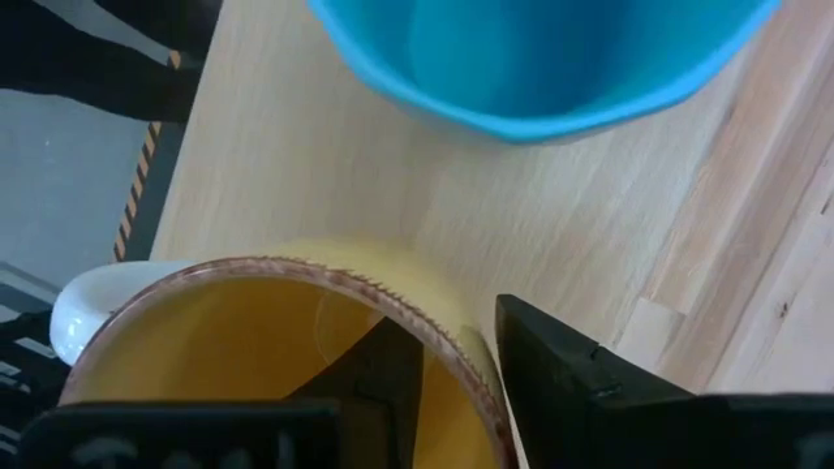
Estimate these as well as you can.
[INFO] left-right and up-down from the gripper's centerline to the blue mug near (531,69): 35mm right / 59mm up
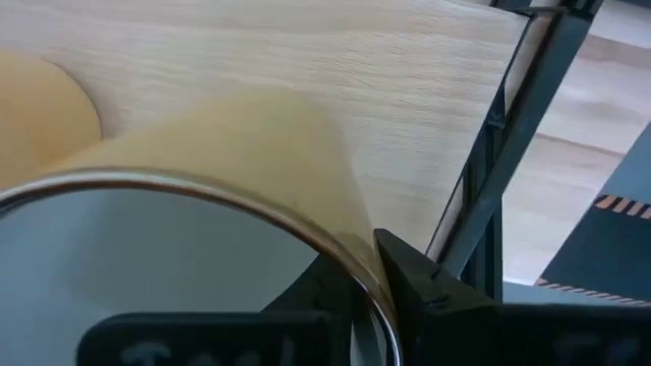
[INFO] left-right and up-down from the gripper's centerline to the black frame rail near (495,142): 64mm right / 22mm up
